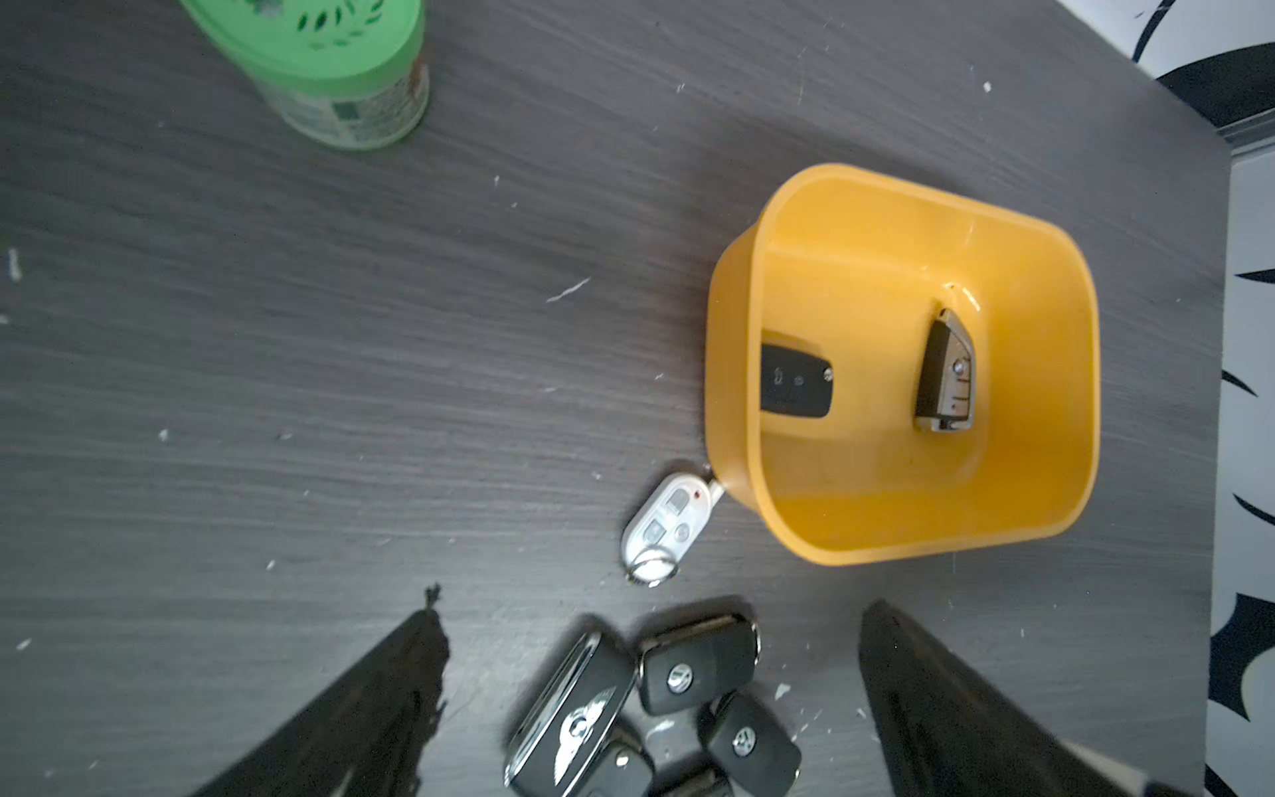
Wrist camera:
Question: I'm wondering whether the silver car key at pixel (661, 532) is less wide than 7 cm.
A) Yes B) No
Answer: A

Question: How far apart, point to point, are the silver car key at pixel (661, 532) and the black flip key at pixel (697, 659)?
A) 21 cm B) 6 cm C) 12 cm D) 3 cm
Answer: B

